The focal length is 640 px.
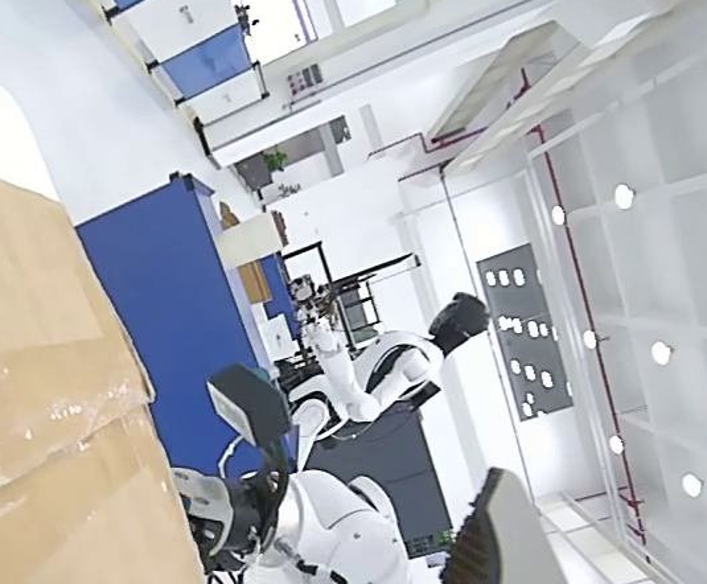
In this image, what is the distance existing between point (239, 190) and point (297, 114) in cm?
107.7

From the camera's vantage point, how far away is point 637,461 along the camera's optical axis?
7960mm

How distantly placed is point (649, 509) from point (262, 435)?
8497 millimetres

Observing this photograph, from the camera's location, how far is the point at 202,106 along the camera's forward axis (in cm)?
670.3

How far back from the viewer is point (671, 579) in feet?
24.46

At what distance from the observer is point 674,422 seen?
7303mm

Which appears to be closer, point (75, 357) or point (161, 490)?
point (75, 357)

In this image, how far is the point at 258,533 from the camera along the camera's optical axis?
0.46 metres

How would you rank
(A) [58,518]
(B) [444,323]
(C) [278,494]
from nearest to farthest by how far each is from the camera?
(A) [58,518] < (C) [278,494] < (B) [444,323]

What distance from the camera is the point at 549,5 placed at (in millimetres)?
6213

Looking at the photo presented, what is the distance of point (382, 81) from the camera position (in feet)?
22.16

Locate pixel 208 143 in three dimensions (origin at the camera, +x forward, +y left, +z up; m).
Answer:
(6.978, 1.500, 1.561)

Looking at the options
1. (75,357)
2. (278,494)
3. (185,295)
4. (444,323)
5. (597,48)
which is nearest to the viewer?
(75,357)

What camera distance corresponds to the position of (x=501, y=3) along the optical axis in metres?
6.36

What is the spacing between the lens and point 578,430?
26.994ft

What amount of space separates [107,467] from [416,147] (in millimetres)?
8171

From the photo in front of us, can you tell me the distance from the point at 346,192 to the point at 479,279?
1824 mm

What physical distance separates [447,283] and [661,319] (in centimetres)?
211.5

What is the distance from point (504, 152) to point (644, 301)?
2.31 m

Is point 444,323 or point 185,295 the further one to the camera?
point 444,323

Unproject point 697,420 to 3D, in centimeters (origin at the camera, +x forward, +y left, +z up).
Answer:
(700.7, -330.4, -127.9)

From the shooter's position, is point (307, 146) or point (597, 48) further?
point (307, 146)

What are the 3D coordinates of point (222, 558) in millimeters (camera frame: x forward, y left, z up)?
(451, 92, -198)
